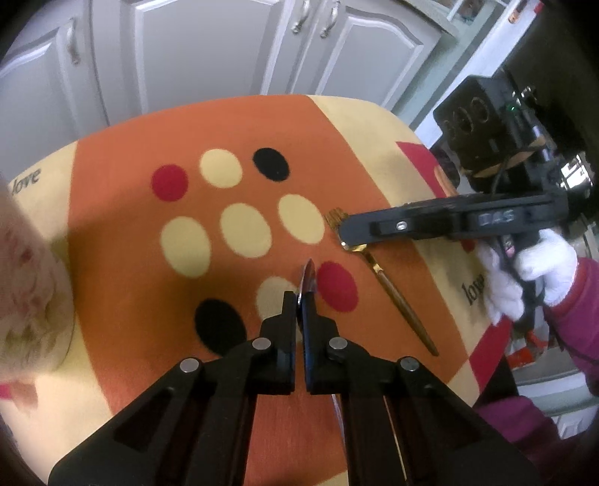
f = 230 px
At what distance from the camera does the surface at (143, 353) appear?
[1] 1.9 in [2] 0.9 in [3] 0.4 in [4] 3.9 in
4
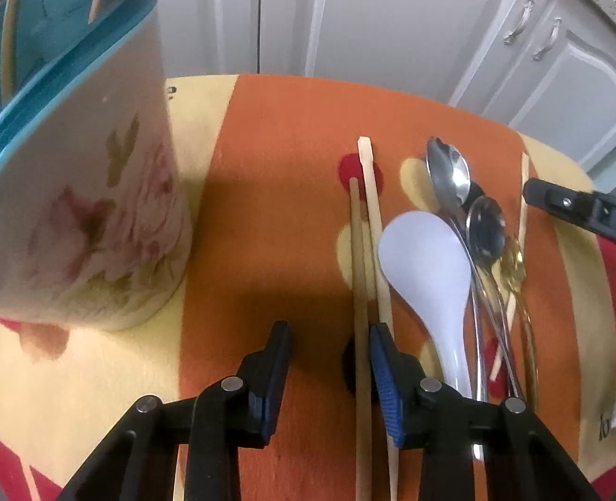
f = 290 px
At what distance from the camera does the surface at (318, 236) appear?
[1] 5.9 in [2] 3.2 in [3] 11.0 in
1
